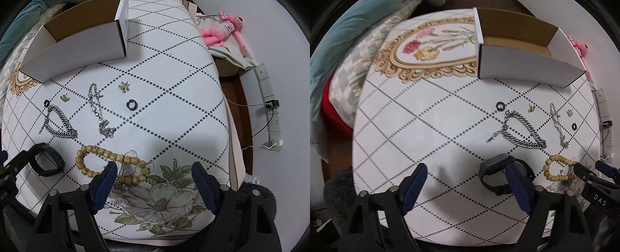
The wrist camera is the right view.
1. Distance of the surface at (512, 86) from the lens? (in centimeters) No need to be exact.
The surface at (512, 86) sits about 17 centimeters away.
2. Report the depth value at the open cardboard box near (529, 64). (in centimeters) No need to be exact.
It's 12 centimeters away.
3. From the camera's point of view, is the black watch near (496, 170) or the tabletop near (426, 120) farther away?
The tabletop is more distant.
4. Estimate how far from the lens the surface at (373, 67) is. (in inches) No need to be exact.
Looks like 7 inches.
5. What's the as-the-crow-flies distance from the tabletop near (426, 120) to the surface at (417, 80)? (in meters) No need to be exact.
Around 0.08 meters, point to point.
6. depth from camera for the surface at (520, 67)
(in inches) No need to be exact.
The camera is 5 inches from the surface at (520, 67).
